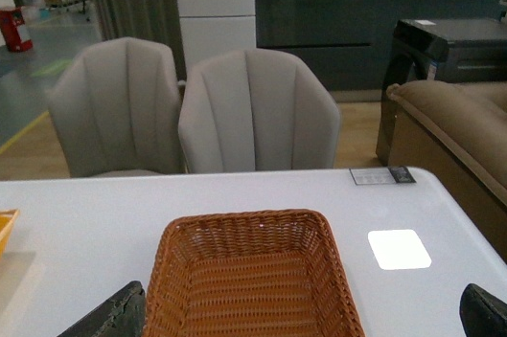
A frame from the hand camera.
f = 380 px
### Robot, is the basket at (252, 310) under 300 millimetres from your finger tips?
no

